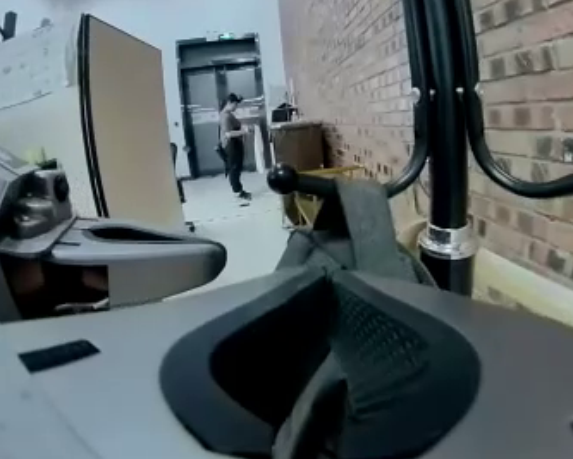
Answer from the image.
Input: i need the depth for the surface at column 510, row 121
Measure in centimetres. Number only.
Output: 39.4
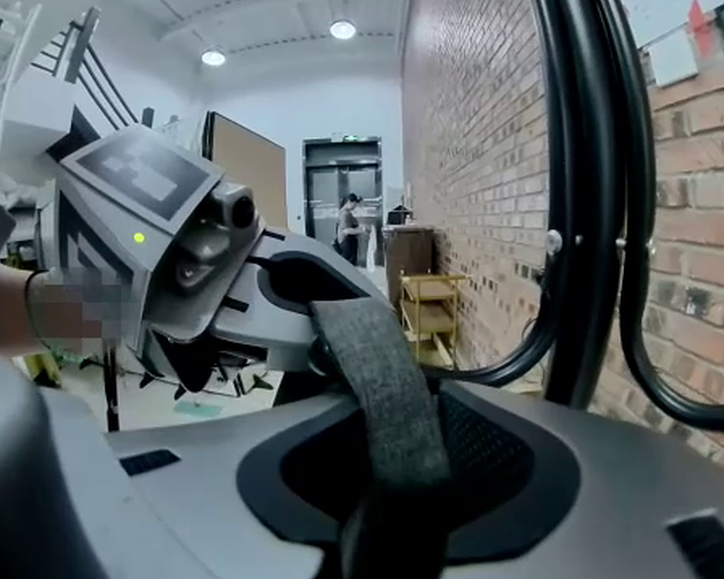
Input: i need the depth for the surface at column 477, row 295
Measure in centimetres. Number only.
Output: 118.9
